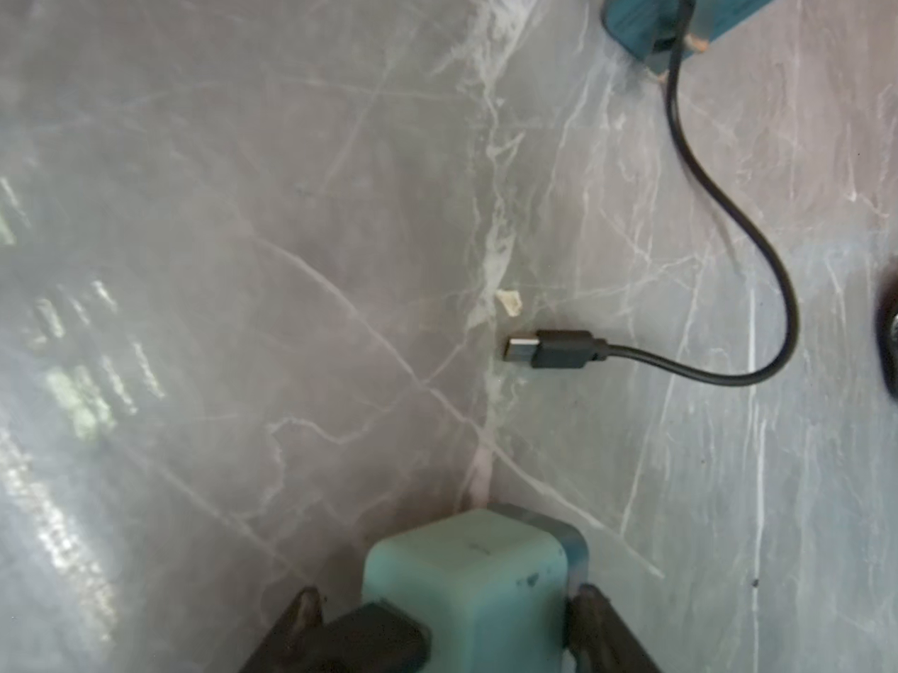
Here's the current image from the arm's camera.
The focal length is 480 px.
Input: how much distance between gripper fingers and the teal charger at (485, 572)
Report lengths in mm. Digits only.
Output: 22
